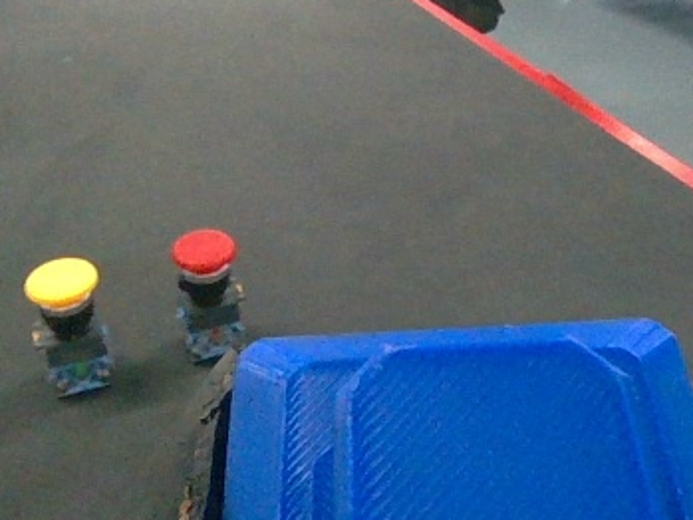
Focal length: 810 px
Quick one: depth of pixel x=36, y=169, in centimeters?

Pixel x=36, y=169 sits about 73.0 centimeters away.

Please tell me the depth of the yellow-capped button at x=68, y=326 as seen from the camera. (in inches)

18.2 inches.

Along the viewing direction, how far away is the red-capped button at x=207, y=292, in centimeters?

Looks like 48.5 centimeters.

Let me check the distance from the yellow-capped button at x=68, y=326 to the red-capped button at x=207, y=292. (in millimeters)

Approximately 79 millimeters.

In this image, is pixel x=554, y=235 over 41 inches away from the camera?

no

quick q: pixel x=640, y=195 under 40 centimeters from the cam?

no

